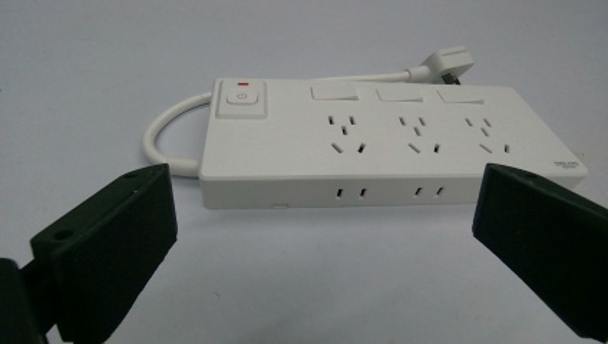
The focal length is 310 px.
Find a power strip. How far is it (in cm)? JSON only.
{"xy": [317, 144], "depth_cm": 17.0}
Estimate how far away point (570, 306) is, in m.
0.067
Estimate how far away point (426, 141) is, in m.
0.179
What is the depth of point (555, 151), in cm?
18.2
